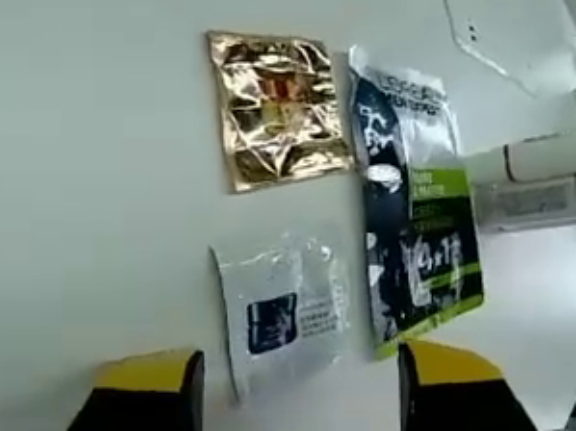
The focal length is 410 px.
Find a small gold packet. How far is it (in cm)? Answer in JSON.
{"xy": [284, 135], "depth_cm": 16.5}
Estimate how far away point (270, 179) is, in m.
0.157
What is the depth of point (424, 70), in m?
0.268
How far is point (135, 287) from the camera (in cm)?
11.9
